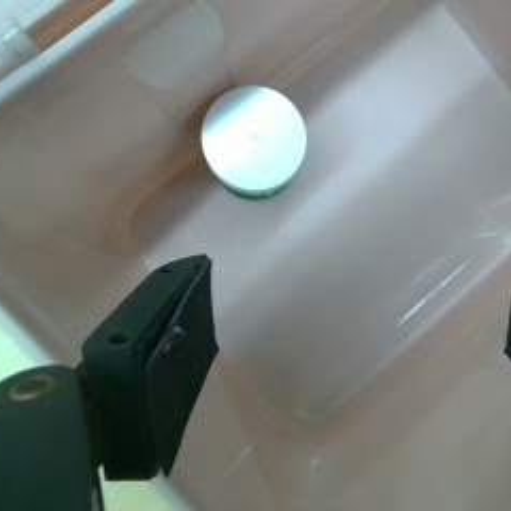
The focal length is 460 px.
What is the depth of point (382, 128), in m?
0.24
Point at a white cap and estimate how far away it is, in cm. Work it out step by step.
Position in the image: (254, 143)
Opposite edges: (215, 101), (290, 176)
Span in pixels = sqrt((290 - 215)**2 + (176 - 101)**2) = 106 px
Physical span ~ 4.1 cm
Distance from the camera = focal length * physical span / span in pixels = 460 * 4.1 / 106 = 17.8 cm
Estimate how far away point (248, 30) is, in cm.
18.7
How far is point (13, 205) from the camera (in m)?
0.13
